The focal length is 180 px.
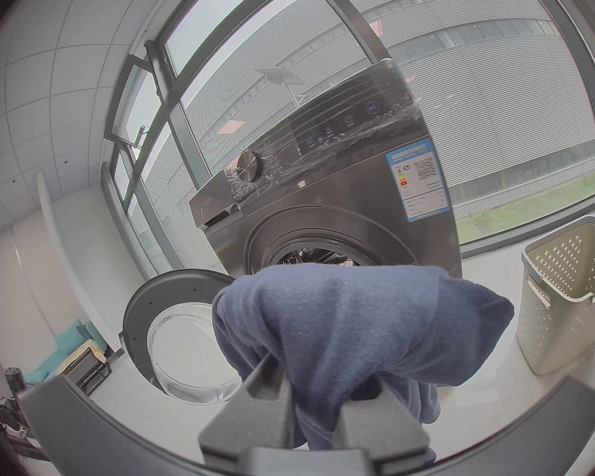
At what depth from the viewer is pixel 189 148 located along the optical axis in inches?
52.31

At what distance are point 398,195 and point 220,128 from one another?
1467 millimetres

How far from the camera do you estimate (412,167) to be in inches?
8.62

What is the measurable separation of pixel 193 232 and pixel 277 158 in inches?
76.34

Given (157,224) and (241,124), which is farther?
(157,224)

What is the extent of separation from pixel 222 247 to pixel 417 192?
1.591ft

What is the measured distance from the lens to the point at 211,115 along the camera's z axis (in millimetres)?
1219

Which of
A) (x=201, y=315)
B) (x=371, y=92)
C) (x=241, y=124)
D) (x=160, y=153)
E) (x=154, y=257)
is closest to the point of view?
(x=371, y=92)

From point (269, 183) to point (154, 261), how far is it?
362.1 centimetres

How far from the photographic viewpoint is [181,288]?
42.1 cm

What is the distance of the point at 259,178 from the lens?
334 millimetres

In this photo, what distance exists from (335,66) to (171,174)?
184.4 cm

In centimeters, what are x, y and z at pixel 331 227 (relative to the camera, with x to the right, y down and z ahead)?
(6.2, -1.9, 33.4)

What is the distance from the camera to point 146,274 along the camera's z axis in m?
2.899

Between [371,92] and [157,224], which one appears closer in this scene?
[371,92]

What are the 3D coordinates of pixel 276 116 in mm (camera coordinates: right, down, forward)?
(-140, -764, 1030)

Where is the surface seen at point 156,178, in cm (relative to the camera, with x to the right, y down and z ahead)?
(-177.4, -71.9, 191.9)

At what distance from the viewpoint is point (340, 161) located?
0.858 ft

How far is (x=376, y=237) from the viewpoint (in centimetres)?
29.9

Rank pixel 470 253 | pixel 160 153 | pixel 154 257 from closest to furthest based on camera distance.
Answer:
1. pixel 470 253
2. pixel 160 153
3. pixel 154 257

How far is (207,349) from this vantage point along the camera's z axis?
16.32 inches

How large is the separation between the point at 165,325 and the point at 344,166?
1.823 feet

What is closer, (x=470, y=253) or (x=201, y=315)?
(x=201, y=315)
